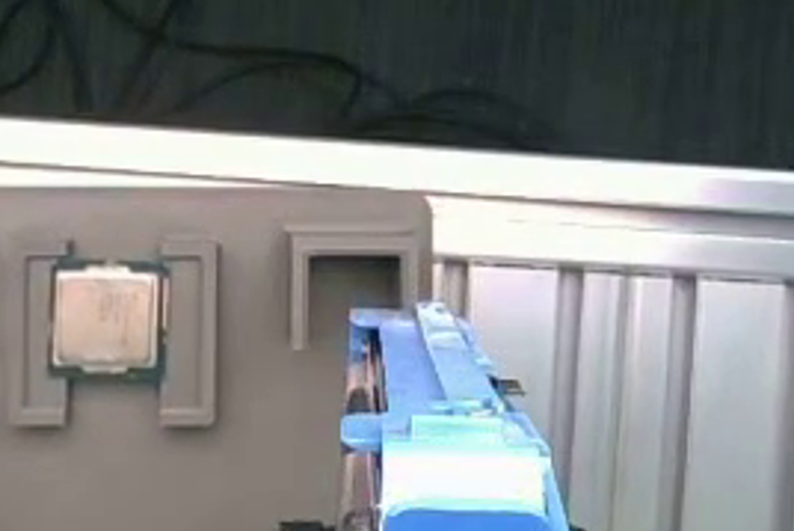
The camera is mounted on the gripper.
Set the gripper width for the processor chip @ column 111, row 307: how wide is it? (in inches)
1.3 inches

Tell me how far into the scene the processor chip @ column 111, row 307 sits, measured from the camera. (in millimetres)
366 millimetres

